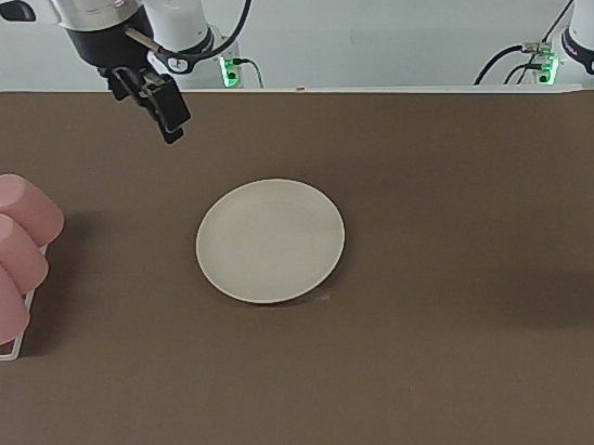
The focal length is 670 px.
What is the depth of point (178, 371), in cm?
92.0
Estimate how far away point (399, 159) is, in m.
1.154
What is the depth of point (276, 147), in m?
1.166
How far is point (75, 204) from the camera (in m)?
1.082
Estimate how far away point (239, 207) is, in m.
1.071
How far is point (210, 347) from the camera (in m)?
0.944
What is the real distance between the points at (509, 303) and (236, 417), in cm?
42.1
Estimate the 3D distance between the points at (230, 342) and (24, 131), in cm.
57.7
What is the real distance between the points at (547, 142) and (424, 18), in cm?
84.4
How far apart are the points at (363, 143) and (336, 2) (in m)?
0.803
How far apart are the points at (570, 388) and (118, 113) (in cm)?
90.3
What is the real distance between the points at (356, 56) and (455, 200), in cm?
100.0
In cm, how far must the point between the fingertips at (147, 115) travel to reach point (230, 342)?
35.5
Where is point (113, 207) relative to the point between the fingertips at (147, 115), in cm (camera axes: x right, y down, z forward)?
-17.5, 9.8, 32.4
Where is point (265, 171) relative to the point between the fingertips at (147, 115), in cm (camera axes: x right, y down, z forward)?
6.1, 3.6, 38.1
